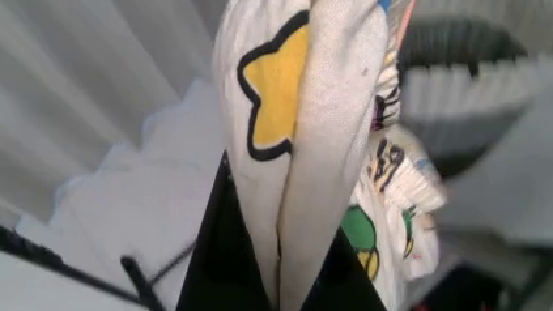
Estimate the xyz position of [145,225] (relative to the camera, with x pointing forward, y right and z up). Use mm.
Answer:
(1340, -428, -230)

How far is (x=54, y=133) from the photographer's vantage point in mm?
1276

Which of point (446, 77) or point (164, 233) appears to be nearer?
point (446, 77)

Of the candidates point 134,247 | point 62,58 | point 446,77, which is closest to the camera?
point 446,77

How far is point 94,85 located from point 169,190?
1.361ft

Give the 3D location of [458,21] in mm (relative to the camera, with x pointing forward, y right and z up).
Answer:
(1111, 444, 331)

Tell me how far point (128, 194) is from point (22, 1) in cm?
67.9

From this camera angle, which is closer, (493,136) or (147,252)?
(493,136)

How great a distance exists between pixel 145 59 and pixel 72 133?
1.142 feet

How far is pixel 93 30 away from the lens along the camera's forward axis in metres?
1.195

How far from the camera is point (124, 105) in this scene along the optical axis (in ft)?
4.641

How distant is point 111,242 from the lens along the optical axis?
4.368 ft

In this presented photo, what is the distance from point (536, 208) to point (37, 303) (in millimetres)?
1466

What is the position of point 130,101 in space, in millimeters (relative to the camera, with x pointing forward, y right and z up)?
(1433, -512, 189)

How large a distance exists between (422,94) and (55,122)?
3.461 feet

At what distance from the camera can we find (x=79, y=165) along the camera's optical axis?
1414mm

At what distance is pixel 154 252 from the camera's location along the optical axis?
1287 millimetres

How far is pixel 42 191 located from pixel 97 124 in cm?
30.8

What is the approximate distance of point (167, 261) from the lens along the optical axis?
1264mm

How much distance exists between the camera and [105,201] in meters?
1.412

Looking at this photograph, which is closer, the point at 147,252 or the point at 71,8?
the point at 71,8

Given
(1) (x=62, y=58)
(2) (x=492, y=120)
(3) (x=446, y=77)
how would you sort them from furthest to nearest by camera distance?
1. (1) (x=62, y=58)
2. (2) (x=492, y=120)
3. (3) (x=446, y=77)

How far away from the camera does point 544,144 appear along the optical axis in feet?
4.042
